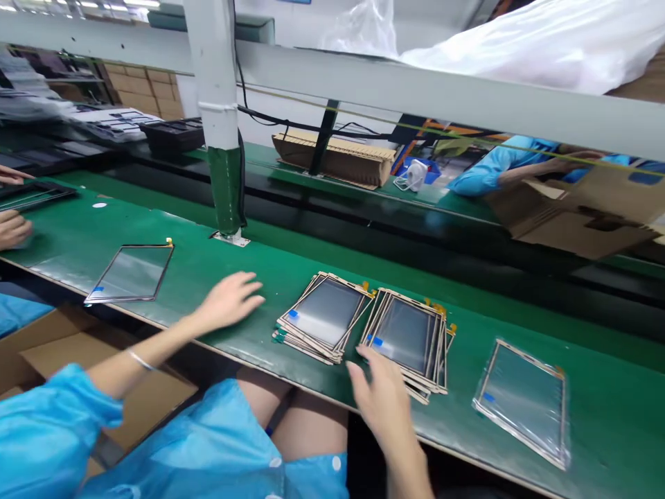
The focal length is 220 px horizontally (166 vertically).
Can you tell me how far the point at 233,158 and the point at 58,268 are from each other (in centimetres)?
47.6

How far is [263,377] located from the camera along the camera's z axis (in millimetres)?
420

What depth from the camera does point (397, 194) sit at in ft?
3.779

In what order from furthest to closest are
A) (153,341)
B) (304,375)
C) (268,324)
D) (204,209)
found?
(204,209) > (268,324) > (304,375) > (153,341)

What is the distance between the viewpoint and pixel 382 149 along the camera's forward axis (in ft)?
3.580

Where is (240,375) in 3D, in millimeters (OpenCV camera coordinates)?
(-190, 345, 420)

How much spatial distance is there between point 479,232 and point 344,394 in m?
1.023

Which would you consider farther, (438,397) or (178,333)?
(438,397)

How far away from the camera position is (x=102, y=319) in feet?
1.976

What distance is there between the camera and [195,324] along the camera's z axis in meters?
0.293

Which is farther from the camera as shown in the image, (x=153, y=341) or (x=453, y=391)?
(x=453, y=391)

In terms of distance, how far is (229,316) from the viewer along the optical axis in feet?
1.048

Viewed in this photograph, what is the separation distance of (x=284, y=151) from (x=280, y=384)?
3.950 feet

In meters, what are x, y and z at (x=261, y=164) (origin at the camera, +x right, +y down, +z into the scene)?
(-0.379, -0.599, 1.116)

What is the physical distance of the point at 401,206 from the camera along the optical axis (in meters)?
1.230

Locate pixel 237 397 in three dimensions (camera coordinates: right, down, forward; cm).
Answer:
(-17.9, 37.0, 38.3)

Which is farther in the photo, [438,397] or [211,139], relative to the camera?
[438,397]

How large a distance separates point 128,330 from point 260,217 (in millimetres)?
1234

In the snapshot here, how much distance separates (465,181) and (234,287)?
1.324 m

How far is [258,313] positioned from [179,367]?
744mm

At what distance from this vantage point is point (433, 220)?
1.140 m

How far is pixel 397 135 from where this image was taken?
372mm

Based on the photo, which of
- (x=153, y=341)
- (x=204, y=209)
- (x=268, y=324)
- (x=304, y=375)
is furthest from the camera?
(x=204, y=209)
